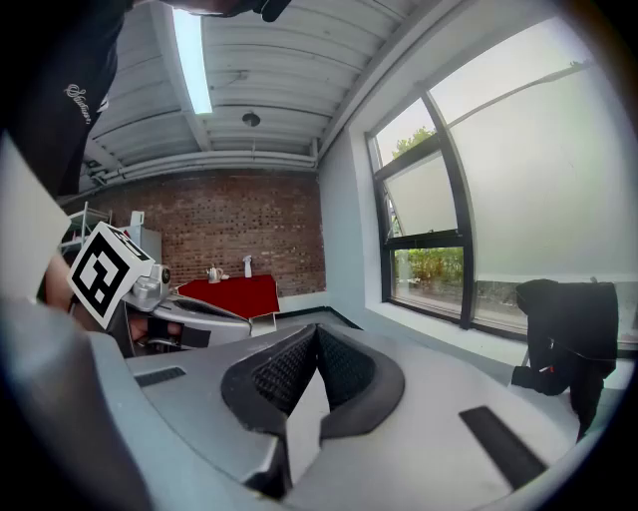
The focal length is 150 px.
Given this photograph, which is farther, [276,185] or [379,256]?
[276,185]

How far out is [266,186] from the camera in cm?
230.4

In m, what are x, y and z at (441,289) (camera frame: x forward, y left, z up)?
(1.088, -1.068, -0.323)

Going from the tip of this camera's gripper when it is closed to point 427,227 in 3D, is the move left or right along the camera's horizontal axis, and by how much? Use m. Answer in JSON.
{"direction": "right", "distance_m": 1.001}

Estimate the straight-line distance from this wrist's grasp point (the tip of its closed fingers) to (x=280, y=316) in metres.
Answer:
2.46

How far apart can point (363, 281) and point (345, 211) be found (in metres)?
0.91

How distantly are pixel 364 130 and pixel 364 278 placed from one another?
1899 mm

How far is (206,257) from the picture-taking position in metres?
1.96

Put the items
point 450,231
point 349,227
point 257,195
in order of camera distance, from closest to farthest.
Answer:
point 450,231, point 349,227, point 257,195

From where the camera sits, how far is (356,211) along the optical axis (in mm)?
1645

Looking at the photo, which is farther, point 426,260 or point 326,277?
point 326,277

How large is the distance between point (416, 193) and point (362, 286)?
44.51 inches

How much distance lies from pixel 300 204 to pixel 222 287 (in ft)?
5.78

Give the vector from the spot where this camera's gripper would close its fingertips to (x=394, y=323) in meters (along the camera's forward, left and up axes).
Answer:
(1.063, -0.665, -0.568)

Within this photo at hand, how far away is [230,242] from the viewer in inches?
82.73

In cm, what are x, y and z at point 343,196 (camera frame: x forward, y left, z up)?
(188.9, -31.8, 74.6)

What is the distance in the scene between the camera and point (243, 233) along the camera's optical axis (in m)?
2.17

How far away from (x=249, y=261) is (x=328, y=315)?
1487 millimetres

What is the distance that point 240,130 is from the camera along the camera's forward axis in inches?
66.80

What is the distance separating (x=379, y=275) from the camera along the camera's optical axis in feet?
5.44

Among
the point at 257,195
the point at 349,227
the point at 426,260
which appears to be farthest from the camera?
the point at 257,195

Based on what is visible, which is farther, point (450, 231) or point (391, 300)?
point (391, 300)

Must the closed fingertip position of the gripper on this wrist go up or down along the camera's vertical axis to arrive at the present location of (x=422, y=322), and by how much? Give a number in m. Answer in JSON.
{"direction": "down", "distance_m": 0.524}

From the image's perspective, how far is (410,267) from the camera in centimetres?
141.2

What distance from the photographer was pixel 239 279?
187.5 centimetres

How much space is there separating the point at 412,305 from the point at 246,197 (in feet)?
8.72

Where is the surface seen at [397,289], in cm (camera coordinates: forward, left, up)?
(158.8, -89.5, -42.3)
